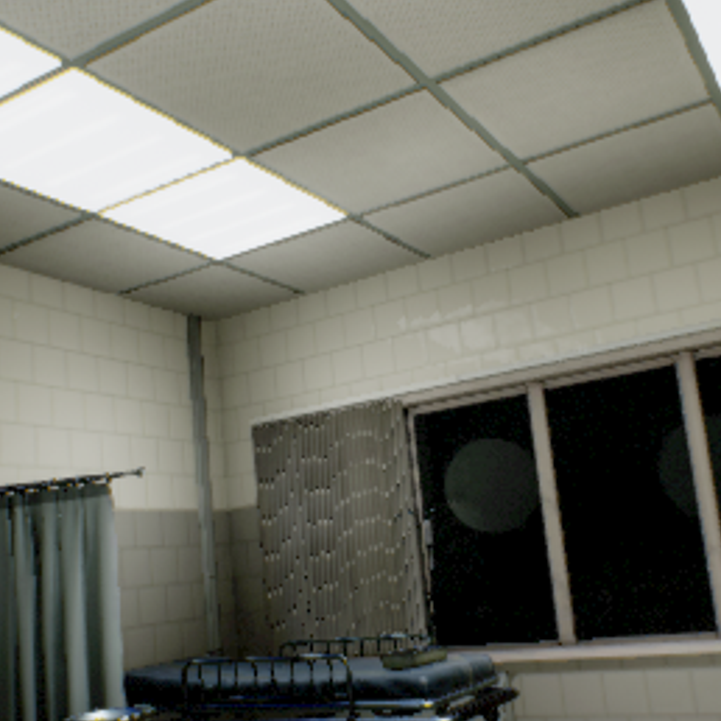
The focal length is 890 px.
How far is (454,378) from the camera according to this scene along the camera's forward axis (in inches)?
223

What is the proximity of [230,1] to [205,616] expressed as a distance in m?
4.29

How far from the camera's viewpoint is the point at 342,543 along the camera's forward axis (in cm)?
595

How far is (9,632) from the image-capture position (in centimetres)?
435

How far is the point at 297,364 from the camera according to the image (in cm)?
647

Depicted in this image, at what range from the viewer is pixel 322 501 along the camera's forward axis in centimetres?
611

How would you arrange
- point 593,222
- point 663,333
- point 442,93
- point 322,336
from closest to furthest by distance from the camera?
point 442,93 < point 663,333 < point 593,222 < point 322,336

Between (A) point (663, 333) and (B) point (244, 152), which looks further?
(A) point (663, 333)

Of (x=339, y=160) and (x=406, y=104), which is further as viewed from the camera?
(x=339, y=160)

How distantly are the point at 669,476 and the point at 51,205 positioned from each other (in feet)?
12.2

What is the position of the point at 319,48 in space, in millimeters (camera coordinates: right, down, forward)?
(-149, -1183, 3521)

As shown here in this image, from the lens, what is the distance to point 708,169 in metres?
4.95

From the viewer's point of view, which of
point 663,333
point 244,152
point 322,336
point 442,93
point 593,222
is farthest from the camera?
point 322,336

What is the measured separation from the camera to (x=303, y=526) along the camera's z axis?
20.0ft

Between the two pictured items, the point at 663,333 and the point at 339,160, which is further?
the point at 663,333

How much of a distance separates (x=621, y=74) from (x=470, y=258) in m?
2.09

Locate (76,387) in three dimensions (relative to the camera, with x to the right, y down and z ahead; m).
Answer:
(-1.76, 0.19, 5.65)

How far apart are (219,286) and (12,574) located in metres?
2.42

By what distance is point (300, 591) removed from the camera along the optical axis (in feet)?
19.7

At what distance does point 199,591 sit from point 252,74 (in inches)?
150

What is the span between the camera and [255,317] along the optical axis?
265 inches

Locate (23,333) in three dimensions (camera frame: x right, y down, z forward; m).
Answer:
(-1.99, -0.14, 5.40)

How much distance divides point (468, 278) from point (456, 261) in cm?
15
